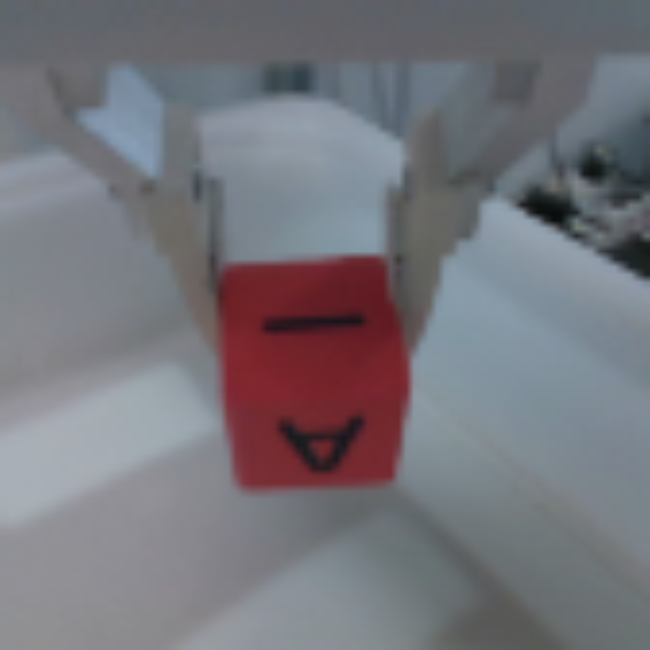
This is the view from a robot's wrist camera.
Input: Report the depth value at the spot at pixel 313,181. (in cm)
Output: 38.3 cm.
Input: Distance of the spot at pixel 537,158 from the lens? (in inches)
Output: 46.6 in.
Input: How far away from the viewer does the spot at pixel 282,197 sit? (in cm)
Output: 38.4 cm.
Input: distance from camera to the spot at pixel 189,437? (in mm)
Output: 344 mm.
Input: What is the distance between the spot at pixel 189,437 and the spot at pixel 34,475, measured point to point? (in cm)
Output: 6.2 cm.
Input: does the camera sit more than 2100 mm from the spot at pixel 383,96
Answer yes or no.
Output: No.
